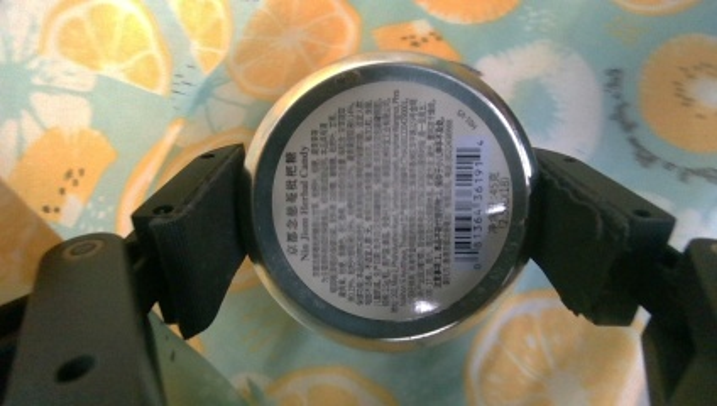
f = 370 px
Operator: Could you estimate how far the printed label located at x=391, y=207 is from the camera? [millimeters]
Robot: Approx. 76 mm
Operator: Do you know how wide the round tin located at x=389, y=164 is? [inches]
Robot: Approx. 2.3 in
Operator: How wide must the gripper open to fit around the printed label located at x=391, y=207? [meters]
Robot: Approx. 0.049 m
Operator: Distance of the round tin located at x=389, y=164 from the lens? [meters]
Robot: Approx. 0.075 m
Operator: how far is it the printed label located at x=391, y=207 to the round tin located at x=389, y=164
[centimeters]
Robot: Approx. 0.9 cm
